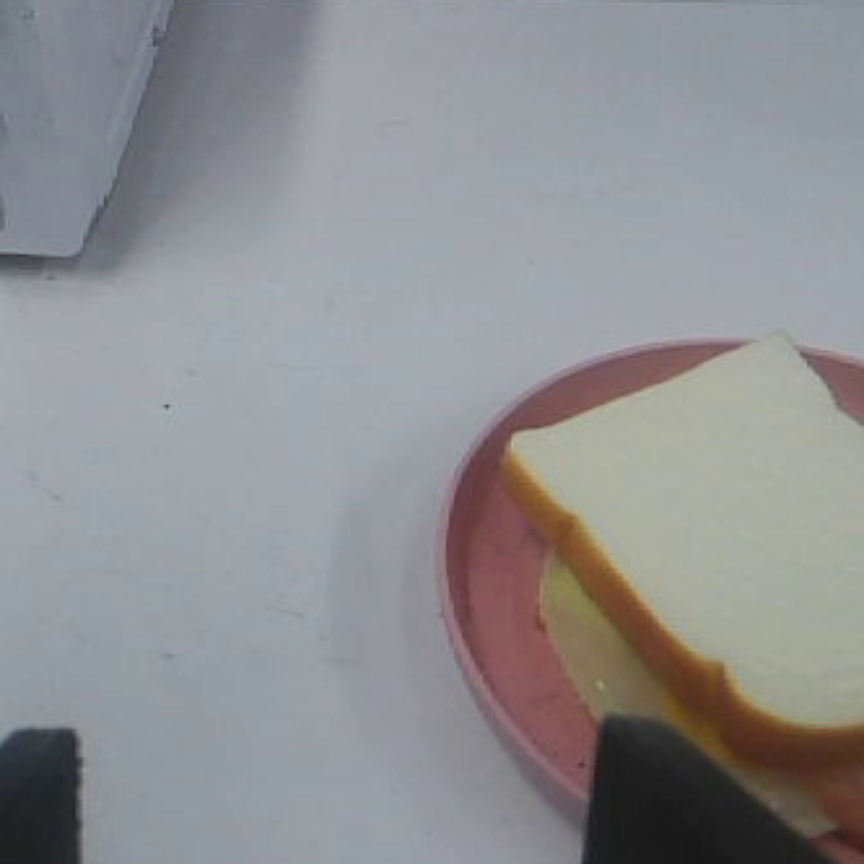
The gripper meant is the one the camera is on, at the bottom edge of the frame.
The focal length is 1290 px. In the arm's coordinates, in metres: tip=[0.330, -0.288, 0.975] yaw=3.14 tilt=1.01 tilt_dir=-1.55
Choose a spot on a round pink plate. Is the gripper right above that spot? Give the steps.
Round pink plate: pixel (502, 585)
Where the gripper would land: below the picture
Offset right in the picture: about 0.055 m
Offset up in the picture: about 0.177 m
Picture right, in the arm's axes = (cos(yaw), sin(yaw)) = (cos(3.14), sin(3.14)) = (-1.000, 0.002)
Picture up, in the arm's axes = (-sin(yaw), cos(yaw)) = (-0.002, -1.000)
Move = offset right * picture right + offset up * picture up = 0.055 * (-1.000, 0.002) + 0.177 * (-0.002, -1.000) = (-0.055, -0.177) m
New position = tip + move = (0.330, -0.288) + (-0.055, -0.177) = (0.275, -0.465) m
Length of the move = sqrt((-0.055)^2 + (-0.177)^2) = 0.185 m
Lined up (within 0.02 m)? 0.185 >= 0.02, so no
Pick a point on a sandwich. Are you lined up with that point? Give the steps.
Sandwich: pixel (766, 556)
Where the gripper would land: below the picture
Offset right in the picture: about 0.122 m
Offset up in the picture: about 0.154 m
Picture right, in the arm's axes = (cos(yaw), sin(yaw)) = (cos(3.14), sin(3.14)) = (-1.000, 0.002)
Picture up, in the arm's axes = (-sin(yaw), cos(yaw)) = (-0.002, -1.000)
Move = offset right * picture right + offset up * picture up = 0.122 * (-1.000, 0.002) + 0.154 * (-0.002, -1.000) = (-0.122, -0.154) m
New position = tip + move = (0.330, -0.288) + (-0.122, -0.154) = (0.208, -0.442) m
Length of the move = sqrt((-0.122)^2 + (-0.154)^2) = 0.196 m
Lined up (within 0.02 m)? 0.196 >= 0.02, so no
